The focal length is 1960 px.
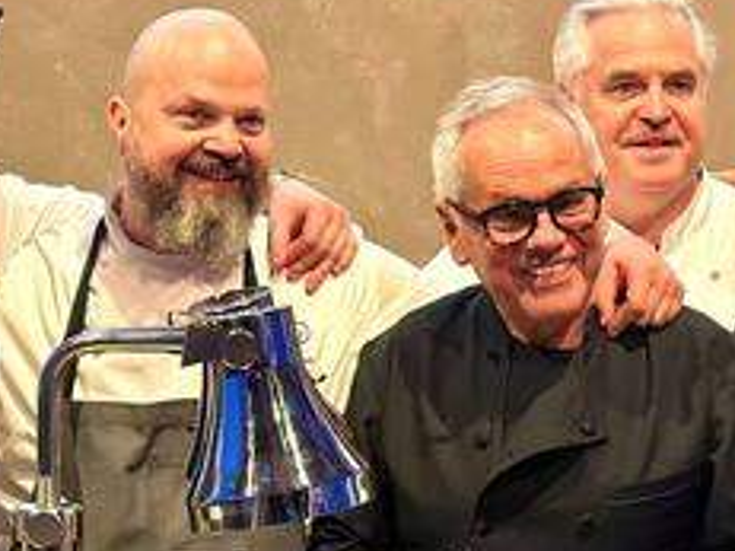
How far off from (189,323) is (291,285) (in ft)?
4.77

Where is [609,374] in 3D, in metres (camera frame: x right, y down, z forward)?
(0.35, 0.14, 2.85)

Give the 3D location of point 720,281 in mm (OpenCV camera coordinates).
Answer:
(670, 11, 3684)

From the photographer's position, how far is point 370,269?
11.7 ft

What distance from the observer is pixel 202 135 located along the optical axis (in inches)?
130

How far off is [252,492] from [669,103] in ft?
6.19

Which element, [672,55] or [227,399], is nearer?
[227,399]

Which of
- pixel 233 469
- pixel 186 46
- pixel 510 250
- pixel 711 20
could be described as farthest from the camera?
pixel 711 20

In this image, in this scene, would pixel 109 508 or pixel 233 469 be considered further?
pixel 109 508

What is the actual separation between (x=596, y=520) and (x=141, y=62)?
3.81 feet

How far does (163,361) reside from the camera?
3265 millimetres

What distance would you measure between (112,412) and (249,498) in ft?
4.07

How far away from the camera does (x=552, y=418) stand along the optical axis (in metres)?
2.80

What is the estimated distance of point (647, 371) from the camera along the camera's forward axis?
285cm

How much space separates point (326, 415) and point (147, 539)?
1.14 metres

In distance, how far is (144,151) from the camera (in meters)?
3.32

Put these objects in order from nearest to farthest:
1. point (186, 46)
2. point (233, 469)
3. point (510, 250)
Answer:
point (233, 469)
point (510, 250)
point (186, 46)

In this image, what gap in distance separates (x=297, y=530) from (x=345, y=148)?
5.97 ft

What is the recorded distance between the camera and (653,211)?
3702 mm

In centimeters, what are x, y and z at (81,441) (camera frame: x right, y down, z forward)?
(-45, 26, 312)

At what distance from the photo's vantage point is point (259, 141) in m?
3.35

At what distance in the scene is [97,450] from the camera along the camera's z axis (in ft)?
10.2
